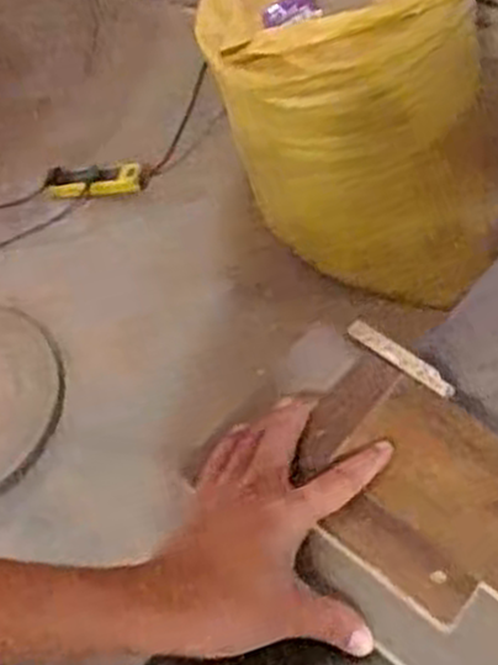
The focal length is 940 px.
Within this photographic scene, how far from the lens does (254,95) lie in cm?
137.9

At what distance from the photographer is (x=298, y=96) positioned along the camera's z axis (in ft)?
4.451

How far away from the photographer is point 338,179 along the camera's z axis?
4.949ft

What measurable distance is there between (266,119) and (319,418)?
900 mm

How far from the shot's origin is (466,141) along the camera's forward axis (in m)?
1.490

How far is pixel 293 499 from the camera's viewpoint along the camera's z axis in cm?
54.6

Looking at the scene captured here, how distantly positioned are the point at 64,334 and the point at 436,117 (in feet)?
3.088

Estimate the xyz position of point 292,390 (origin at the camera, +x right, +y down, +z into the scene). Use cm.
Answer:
(3.0, 3.6, 62.1)

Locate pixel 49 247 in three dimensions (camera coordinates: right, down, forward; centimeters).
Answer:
(-40.2, -18.1, 199.6)

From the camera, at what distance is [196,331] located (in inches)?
78.40

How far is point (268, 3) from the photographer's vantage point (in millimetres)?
1325

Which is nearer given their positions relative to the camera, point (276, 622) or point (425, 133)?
point (276, 622)

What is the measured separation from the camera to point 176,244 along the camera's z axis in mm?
1985

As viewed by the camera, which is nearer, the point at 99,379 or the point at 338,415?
the point at 338,415

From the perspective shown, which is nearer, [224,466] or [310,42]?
[224,466]

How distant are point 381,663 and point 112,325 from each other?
151.1 cm

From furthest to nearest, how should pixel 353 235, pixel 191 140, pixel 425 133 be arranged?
pixel 191 140 > pixel 353 235 > pixel 425 133

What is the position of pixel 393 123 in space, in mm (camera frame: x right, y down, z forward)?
(224, -324, 1420)

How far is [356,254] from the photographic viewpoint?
1688mm

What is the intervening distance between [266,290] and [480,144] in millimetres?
621

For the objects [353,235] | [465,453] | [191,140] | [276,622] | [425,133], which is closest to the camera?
[276,622]

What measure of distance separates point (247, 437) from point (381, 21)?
2.795 ft

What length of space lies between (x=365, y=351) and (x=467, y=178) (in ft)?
3.282
